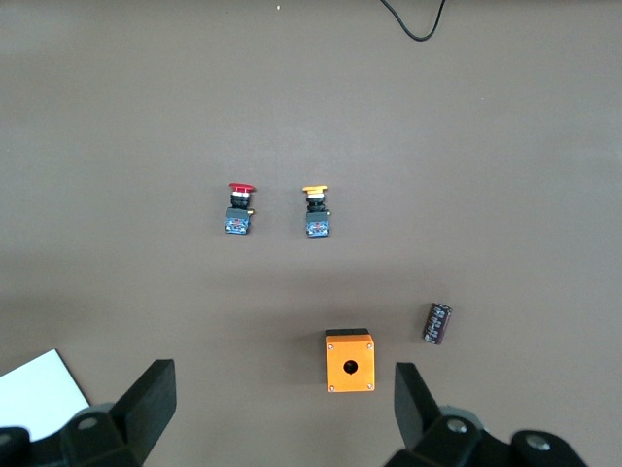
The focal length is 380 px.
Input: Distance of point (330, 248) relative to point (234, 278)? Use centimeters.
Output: 16.6
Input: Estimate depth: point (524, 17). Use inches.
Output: 23.0
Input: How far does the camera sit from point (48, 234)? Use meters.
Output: 0.614
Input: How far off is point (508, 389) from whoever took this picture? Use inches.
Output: 25.0
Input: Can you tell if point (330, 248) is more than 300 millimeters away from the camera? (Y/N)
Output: Y
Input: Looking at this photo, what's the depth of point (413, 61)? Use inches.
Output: 23.2
